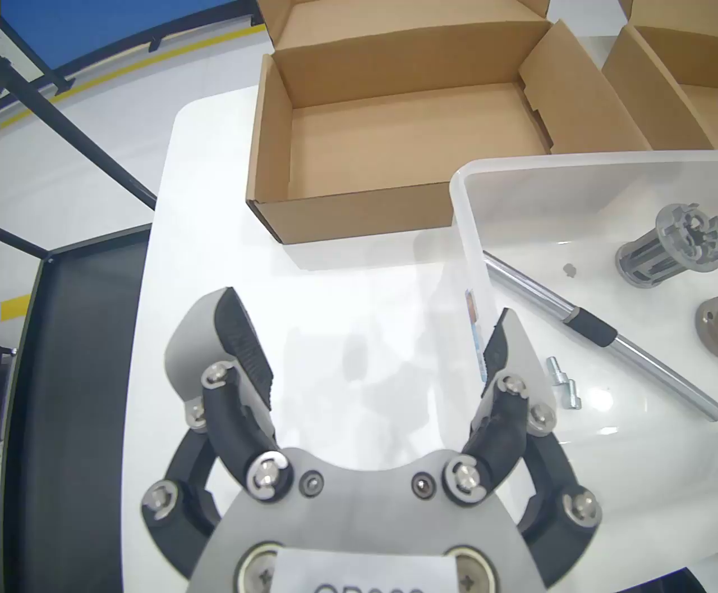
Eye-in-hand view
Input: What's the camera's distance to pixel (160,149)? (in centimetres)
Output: 108.8 centimetres.
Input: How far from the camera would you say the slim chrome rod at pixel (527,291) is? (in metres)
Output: 0.227 metres.
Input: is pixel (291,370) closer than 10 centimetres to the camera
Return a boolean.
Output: False
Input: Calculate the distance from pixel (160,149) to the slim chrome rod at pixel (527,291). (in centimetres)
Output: 143.4 centimetres.
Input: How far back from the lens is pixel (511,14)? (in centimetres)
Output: 27.1 centimetres.
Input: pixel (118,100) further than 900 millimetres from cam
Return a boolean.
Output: True
